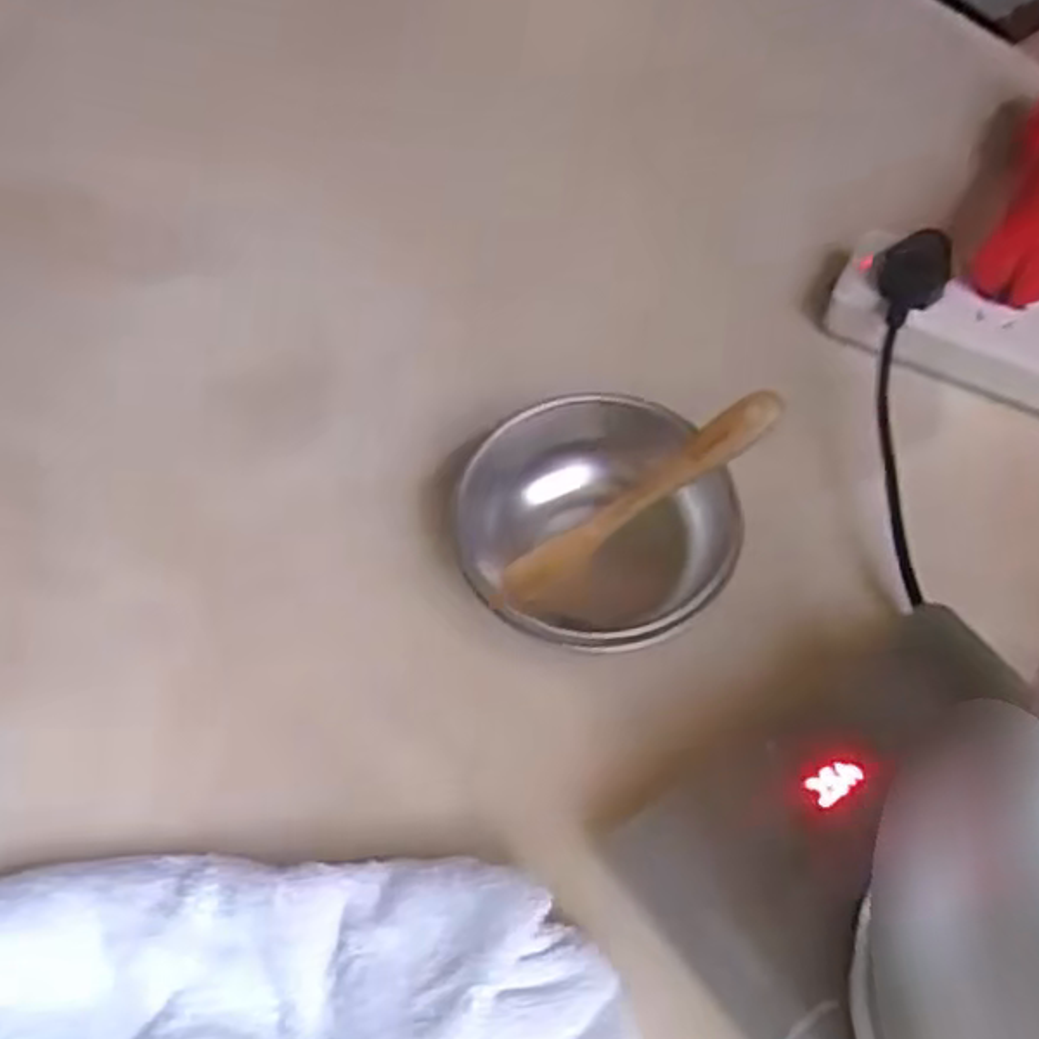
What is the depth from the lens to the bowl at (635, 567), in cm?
49.6
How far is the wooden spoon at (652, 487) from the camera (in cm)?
49.7
